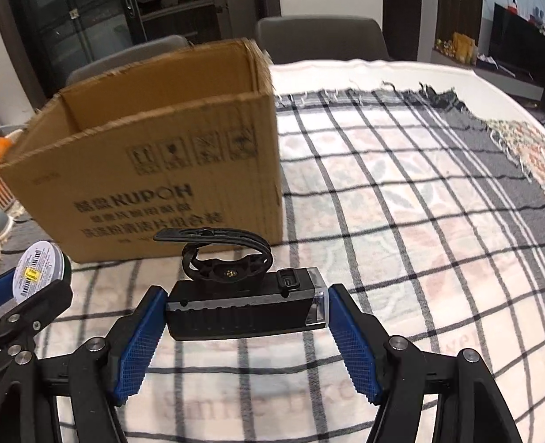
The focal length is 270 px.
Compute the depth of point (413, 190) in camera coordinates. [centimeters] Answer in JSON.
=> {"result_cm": 28.9}
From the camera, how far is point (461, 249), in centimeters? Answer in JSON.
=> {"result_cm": 23.4}
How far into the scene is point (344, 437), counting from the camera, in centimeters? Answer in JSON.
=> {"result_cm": 14.5}
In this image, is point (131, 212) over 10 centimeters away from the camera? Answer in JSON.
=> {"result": true}
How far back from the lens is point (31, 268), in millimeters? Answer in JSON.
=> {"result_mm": 121}
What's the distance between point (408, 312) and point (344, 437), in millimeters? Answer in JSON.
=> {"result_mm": 114}
